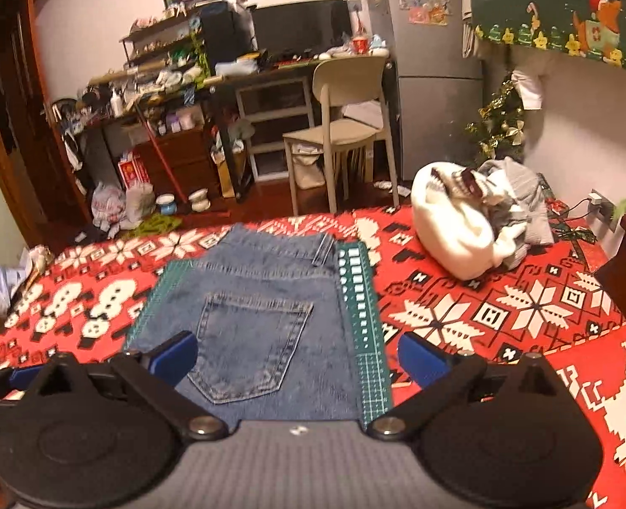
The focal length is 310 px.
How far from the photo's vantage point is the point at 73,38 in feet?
4.79

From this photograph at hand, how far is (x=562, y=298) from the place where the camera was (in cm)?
29.1

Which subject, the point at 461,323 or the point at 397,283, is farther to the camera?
the point at 397,283

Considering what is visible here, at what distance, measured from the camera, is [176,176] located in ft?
6.12

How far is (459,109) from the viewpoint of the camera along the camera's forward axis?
1.47m

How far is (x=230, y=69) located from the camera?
1407 mm

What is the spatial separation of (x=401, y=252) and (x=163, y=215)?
1.86 meters

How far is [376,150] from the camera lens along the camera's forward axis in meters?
1.77

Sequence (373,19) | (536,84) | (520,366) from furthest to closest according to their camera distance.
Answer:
(373,19) > (536,84) > (520,366)

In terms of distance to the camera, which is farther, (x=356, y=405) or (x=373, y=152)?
(x=373, y=152)

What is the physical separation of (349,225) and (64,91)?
2.74 meters

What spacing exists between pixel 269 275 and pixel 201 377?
0.475 ft

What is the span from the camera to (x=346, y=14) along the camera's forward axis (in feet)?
5.30

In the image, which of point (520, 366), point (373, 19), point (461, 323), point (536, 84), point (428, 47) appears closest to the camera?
point (520, 366)

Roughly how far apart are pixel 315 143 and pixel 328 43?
1091 mm

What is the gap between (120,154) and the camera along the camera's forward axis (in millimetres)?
2164

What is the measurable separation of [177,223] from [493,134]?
173.6 cm

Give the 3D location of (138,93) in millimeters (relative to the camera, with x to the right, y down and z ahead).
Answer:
(-1109, -1044, 1595)

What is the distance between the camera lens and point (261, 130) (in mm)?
1933

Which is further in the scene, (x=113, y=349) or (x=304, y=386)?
(x=113, y=349)

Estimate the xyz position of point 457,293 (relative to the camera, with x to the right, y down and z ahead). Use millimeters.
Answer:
(168, 45, 336)

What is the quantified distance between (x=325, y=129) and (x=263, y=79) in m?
0.81

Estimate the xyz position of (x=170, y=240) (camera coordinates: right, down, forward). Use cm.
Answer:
(-25.9, -2.6, 53.0)
